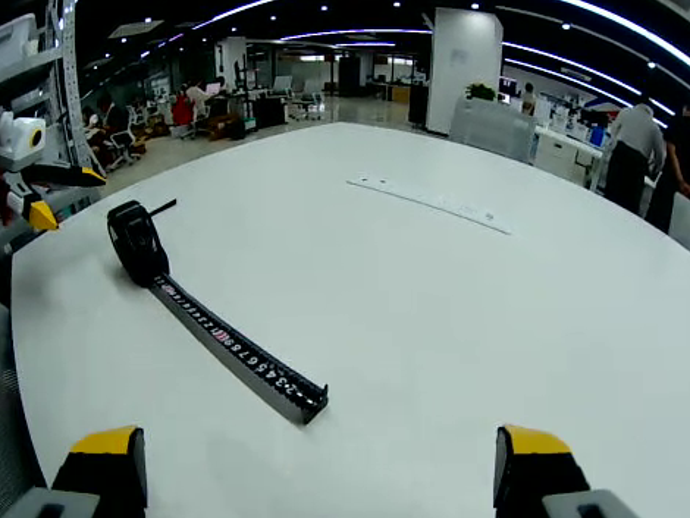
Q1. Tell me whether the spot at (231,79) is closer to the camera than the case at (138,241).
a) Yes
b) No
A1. b

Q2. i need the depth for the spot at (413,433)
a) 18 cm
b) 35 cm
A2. a

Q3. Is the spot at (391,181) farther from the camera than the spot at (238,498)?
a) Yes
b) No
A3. a

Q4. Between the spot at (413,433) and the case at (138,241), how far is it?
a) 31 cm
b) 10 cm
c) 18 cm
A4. a

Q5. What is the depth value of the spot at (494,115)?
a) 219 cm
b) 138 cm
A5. b

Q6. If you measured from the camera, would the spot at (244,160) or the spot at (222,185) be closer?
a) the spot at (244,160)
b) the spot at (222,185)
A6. b

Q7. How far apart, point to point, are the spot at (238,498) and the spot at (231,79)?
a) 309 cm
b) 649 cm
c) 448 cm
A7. b

